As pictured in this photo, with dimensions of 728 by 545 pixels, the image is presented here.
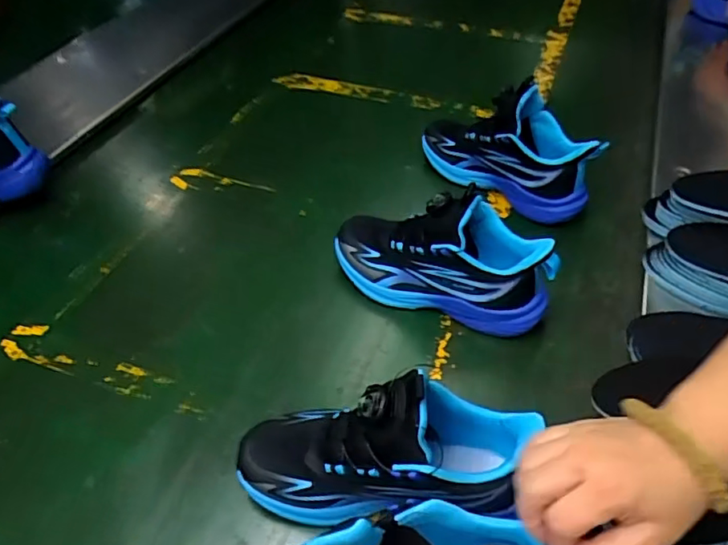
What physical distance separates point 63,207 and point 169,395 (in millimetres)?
362

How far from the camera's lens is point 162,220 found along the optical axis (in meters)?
0.704

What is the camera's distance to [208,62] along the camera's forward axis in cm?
94.8

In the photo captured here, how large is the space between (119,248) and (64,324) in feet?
0.392

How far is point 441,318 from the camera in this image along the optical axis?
1.928 feet

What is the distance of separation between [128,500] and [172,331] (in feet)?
0.569

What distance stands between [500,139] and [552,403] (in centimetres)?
30.8

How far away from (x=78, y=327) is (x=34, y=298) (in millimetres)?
76

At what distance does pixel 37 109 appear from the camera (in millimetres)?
996

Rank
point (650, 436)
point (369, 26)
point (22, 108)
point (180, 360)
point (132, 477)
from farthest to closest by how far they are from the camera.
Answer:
1. point (369, 26)
2. point (22, 108)
3. point (180, 360)
4. point (132, 477)
5. point (650, 436)

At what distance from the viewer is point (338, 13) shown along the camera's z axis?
45.14 inches

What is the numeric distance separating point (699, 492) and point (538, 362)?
0.267 meters

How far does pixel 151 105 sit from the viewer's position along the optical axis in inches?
34.94

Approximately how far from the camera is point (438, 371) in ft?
1.790

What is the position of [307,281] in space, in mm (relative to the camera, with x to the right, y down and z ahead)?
(-63, 10, 623)

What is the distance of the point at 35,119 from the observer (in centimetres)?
100.1

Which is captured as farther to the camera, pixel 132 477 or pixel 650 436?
pixel 132 477

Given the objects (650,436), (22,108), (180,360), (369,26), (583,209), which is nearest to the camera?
(650,436)

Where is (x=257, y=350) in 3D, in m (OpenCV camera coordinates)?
(-0.108, 0.079, 0.559)

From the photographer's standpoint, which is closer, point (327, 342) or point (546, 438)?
point (546, 438)

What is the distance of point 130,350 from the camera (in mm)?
564

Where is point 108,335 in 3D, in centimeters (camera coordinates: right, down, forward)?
(-26.7, 6.6, 57.7)

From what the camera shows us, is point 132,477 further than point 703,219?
No
